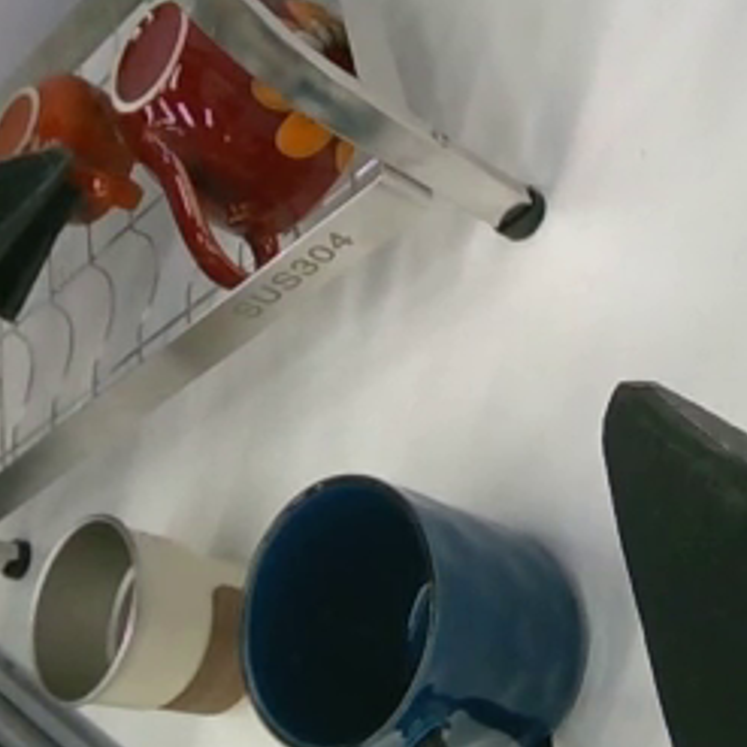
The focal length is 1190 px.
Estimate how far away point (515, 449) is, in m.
0.46
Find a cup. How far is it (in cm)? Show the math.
Pixel: (137, 618)
Opposite edges: (134, 705), (147, 533)
Span in pixels = sqrt((147 - 134)**2 + (705 - 533)**2) = 172 px
Real span ~ 6.7 cm
Depth = focal length * real span / span in pixels = 1190 * 6.7 / 172 = 46.4 cm
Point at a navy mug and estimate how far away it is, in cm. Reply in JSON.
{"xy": [385, 642], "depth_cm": 44.3}
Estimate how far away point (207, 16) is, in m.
0.41
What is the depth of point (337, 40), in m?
0.52
